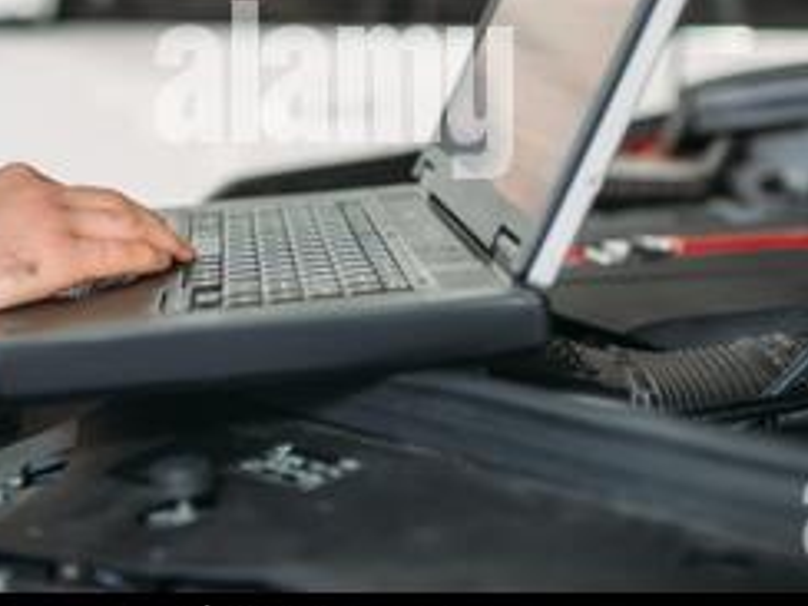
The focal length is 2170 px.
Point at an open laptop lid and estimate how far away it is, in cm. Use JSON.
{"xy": [591, 14], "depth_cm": 91.8}
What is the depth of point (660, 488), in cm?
79.5
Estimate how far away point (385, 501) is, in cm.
81.4
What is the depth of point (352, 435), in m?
0.872
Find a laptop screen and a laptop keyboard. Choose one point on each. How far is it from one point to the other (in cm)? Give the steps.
Laptop screen: at (574, 4), depth ≈ 96.3 cm
Laptop keyboard: at (293, 256), depth ≈ 97.8 cm
Gap across the image ≈ 16.8 cm
Depth gap = 97.8 − 96.3 = 1.5 cm
Distance = √(gap across the image² + depth gap²) = √(16.8² + 1.5²) = 16.9 cm
